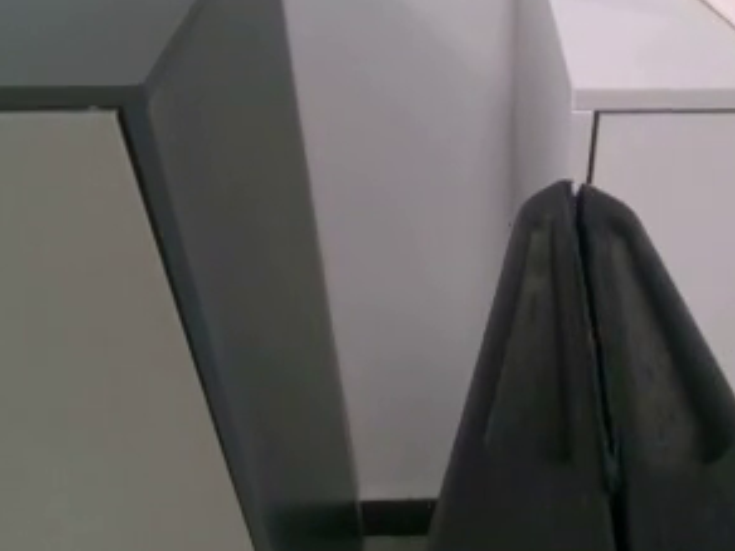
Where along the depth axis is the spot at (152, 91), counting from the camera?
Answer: 14.4 in, roughly.
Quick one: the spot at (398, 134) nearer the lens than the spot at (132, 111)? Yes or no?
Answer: No
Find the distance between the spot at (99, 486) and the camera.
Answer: 20.4 in or so.
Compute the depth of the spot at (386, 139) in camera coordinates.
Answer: I'd say 27.1 in.
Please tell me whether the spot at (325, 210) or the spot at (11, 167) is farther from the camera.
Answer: Farther: the spot at (325, 210)
